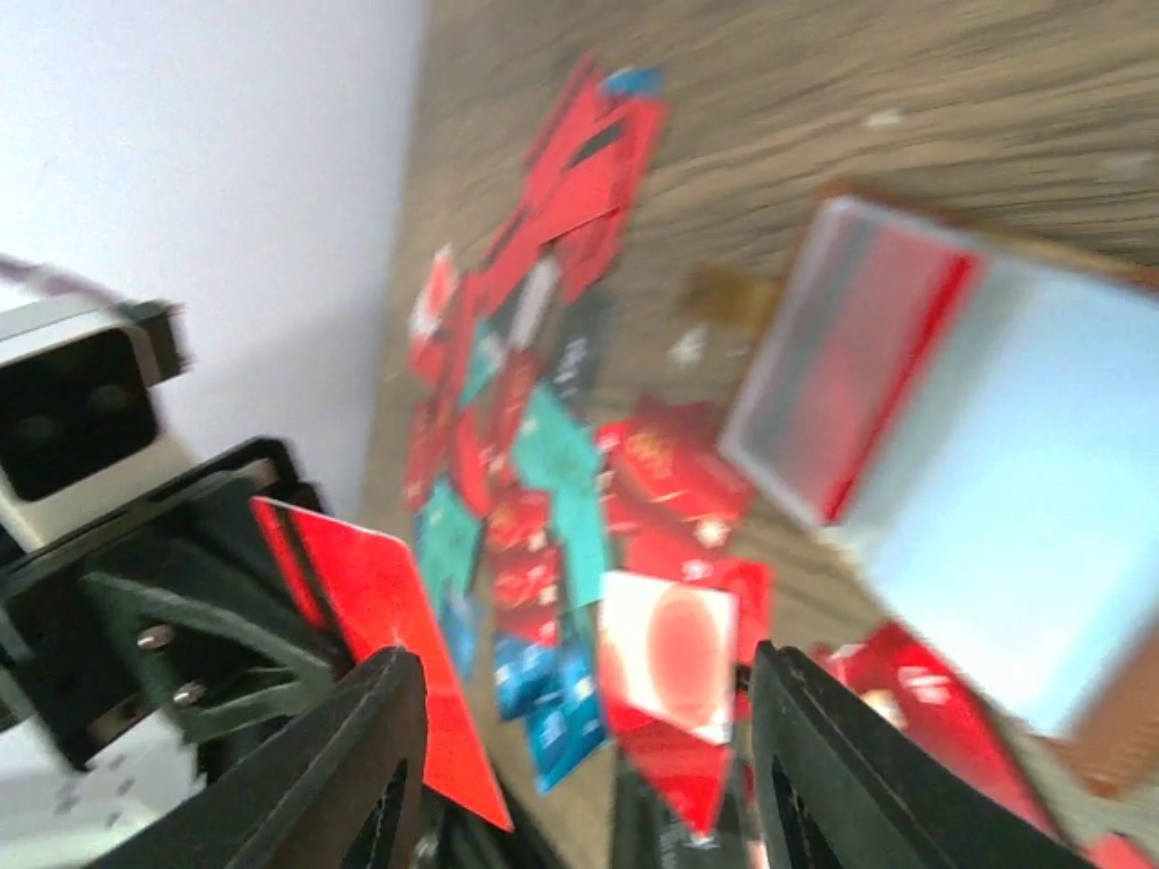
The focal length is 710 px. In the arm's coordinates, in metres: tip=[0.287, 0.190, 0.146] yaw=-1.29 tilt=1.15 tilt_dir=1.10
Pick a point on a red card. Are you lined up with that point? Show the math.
Red card: pixel (368, 574)
Going straight down, the gripper lands at: (1056, 657)
Offset right in the image ≈ -0.069 m
Offset up in the image ≈ 0.017 m
Image right, in the arm's axes = (cos(yaw), sin(yaw)) = (cos(-1.29), sin(-1.29)) = (0.277, -0.961)
Image up, in the arm's axes = (-sin(yaw), cos(yaw)) = (0.961, 0.277)
Move = offset right × image right + offset up × image up = -0.069 × (0.277, -0.961) + 0.017 × (0.961, 0.277) = (-0.003, 0.071) m
New position = tip + move = (0.287, 0.190) + (-0.003, 0.071) = (0.284, 0.261) m
Distance to move = √((-0.003)² + 0.071²) = 0.071 m
Lined up (within 0.02 m)? 0.071 ≥ 0.02, so no
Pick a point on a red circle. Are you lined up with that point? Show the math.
Red circle: pixel (681, 625)
Going straight down, the gripper lands at: (1056, 657)
Offset right in the image ≈ -0.143 m
Offset up in the image ≈ 0.004 m
Image right, in the arm's axes = (cos(yaw), sin(yaw)) = (cos(-1.29), sin(-1.29)) = (0.277, -0.961)
Image up, in the arm's axes = (-sin(yaw), cos(yaw)) = (0.961, 0.277)
Move = offset right × image right + offset up × image up = -0.143 × (0.277, -0.961) + 0.004 × (0.961, 0.277) = (-0.036, 0.139) m
New position = tip + move = (0.287, 0.190) + (-0.036, 0.139) = (0.251, 0.329) m
Distance to move = √((-0.036)² + 0.139²) = 0.144 m
Lined up (within 0.02 m)? 0.144 ≥ 0.02, so no
